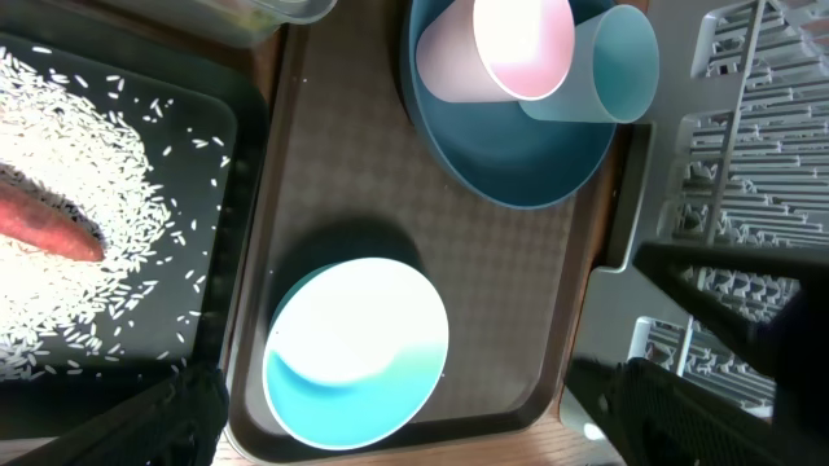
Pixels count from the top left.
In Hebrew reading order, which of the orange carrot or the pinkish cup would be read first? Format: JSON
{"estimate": "the pinkish cup"}
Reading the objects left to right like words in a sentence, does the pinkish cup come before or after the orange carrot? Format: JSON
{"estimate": "after"}
